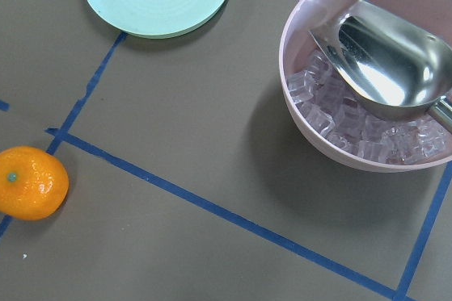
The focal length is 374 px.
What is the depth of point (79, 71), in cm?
43.4
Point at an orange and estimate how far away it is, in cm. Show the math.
Location: (25, 183)
Edges: (9, 216), (42, 150)
Size in the image = sqrt((42 - 9)**2 + (216 - 150)**2) = 74 px
Real size ~ 7.1 cm
Distance = focal length * real size / size in the image = 374 * 7.1 / 74 = 35.9 cm
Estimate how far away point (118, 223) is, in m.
0.395
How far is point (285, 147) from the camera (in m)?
0.410
